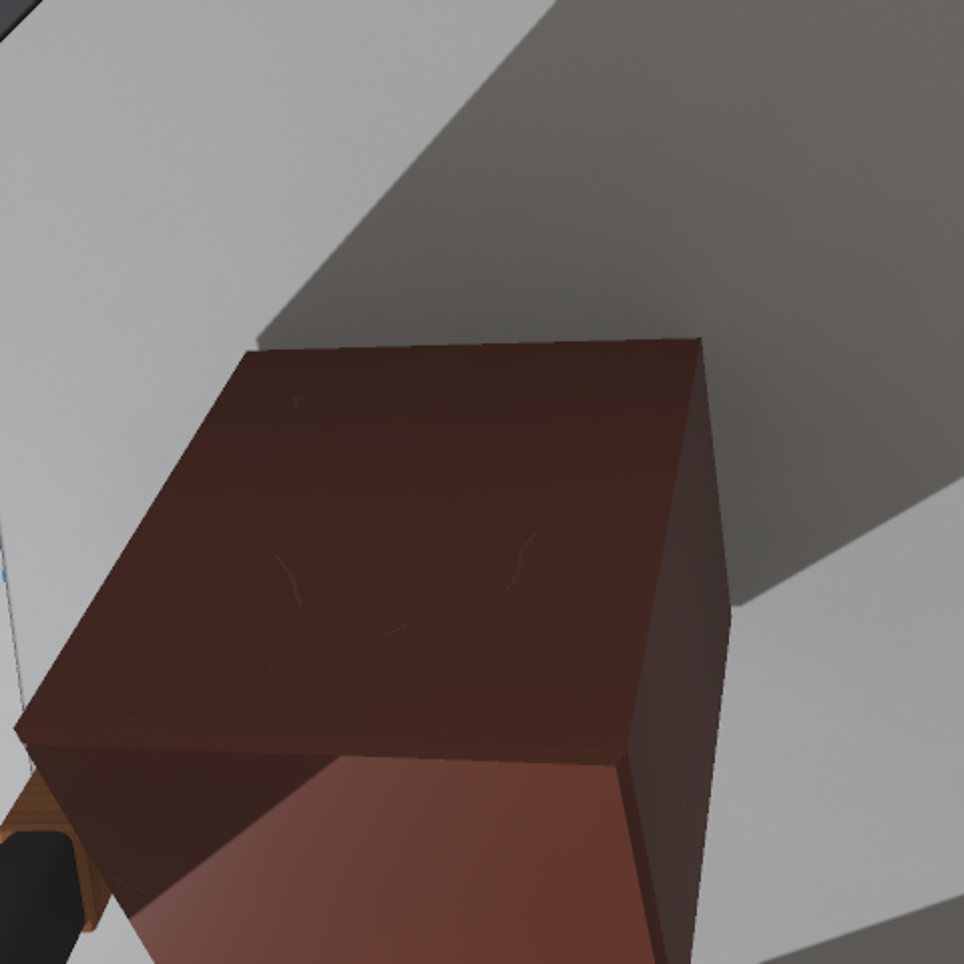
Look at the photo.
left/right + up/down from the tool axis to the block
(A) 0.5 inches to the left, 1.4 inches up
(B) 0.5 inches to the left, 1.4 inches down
(A)
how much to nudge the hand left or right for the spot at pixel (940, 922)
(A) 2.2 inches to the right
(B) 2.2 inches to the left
(A)
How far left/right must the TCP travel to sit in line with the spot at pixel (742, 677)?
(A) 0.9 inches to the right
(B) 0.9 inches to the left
(A)
